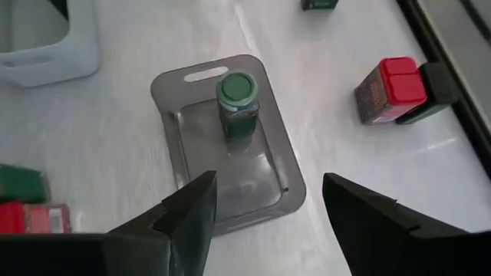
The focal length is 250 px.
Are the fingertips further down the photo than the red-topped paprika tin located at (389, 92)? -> Yes.
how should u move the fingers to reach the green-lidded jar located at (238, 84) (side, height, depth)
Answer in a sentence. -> 19 mm to the left, 17 mm up and 173 mm forward to get there.
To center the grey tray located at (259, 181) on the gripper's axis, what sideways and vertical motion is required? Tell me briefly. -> Move 8 mm to the right and 120 mm down.
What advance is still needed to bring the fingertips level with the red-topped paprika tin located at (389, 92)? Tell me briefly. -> Approximately 215 mm.
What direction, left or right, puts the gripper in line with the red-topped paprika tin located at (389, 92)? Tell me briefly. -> Right, I think.
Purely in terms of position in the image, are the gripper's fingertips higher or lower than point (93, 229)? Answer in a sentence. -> The gripper's fingertips are higher in the image.
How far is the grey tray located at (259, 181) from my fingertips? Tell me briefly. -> 240 mm, roughly.
